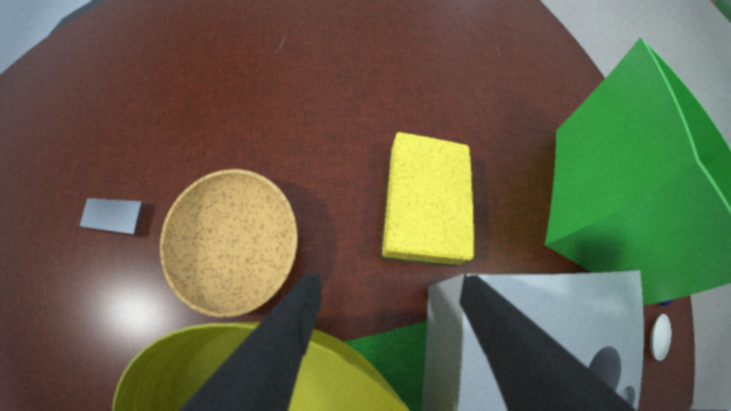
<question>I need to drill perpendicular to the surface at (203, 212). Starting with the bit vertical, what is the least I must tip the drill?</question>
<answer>32°</answer>
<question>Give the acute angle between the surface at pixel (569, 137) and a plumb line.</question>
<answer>0°</answer>
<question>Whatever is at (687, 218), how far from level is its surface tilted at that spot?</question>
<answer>90°</answer>
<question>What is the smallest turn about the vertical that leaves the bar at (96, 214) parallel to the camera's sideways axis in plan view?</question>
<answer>1°</answer>
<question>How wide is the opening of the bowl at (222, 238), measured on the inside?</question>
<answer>10 cm</answer>
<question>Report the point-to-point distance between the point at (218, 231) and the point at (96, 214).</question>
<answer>15 cm</answer>
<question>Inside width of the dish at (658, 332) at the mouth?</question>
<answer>6 cm</answer>
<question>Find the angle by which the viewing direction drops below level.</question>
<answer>67°</answer>
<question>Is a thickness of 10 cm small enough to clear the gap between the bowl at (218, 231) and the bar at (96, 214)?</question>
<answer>no</answer>
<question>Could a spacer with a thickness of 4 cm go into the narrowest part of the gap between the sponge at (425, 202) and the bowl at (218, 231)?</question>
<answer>yes</answer>
